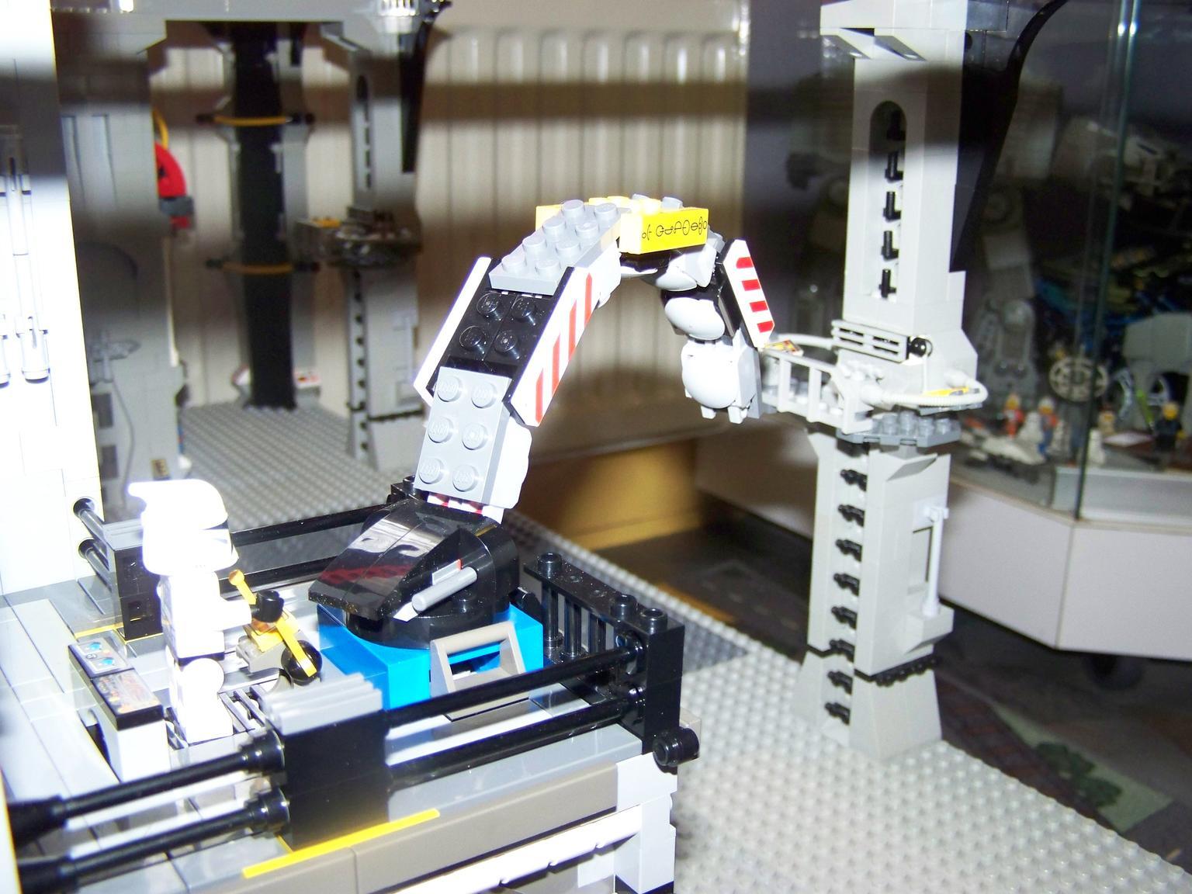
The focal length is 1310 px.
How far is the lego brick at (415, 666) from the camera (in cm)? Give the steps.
Endpoints: (320, 652), (543, 650)
Physical size ≈ 4.4 cm
Apparent size = √((543 − 320)² + (652 − 650)²) = 223 px
Distance = focal length × physical size ÷ apparent size = 1310 × 4.4 ÷ 223 = 25.8 cm
